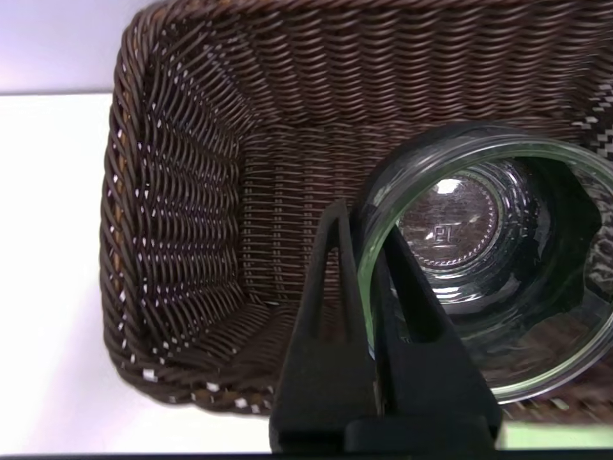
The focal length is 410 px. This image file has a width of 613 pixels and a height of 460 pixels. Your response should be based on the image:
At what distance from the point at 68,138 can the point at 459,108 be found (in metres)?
0.300

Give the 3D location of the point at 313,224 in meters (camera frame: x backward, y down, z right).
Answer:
(-0.280, -0.004, 0.005)

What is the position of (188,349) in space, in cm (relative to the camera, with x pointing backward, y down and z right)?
(-20.7, 6.0, -5.9)

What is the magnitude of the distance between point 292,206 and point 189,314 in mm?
101

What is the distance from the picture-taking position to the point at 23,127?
0.345m

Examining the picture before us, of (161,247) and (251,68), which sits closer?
(161,247)

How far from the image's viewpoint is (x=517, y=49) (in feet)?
0.722

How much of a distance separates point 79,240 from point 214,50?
0.610ft

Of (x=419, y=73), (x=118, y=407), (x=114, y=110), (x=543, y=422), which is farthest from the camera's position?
(x=118, y=407)

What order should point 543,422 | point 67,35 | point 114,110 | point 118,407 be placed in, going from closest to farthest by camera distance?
point 543,422 → point 114,110 → point 67,35 → point 118,407

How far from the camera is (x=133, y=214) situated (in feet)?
0.661

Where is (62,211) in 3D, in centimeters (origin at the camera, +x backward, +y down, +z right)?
(-32.5, -1.4, -18.8)

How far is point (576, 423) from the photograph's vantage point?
0.517 feet

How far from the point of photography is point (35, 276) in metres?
0.317

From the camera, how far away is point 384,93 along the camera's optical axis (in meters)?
0.260

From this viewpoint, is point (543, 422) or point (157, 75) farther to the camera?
point (157, 75)

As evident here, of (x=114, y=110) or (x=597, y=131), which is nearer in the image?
(x=114, y=110)

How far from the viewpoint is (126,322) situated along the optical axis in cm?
19.3

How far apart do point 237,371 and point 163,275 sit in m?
0.067

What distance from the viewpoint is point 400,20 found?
0.205 m

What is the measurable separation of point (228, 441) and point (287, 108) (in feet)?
0.741

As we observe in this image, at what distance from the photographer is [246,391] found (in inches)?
6.99

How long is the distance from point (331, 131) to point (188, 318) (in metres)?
0.158
